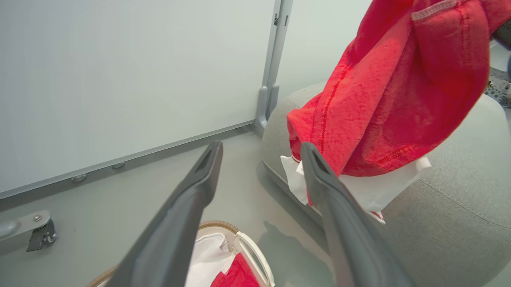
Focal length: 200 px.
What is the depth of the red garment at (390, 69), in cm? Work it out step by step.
Physical size ~ 12.5 cm
Edge pixels: (352, 41), (461, 121)
Size in pixels = sqrt((461 - 352)**2 + (121 - 41)**2) = 135 px
Distance = focal length * physical size / size in pixels = 200 * 12.5 / 135 = 18.5 cm
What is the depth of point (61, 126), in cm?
44.9
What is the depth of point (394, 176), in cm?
22.2
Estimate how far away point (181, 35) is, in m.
0.512
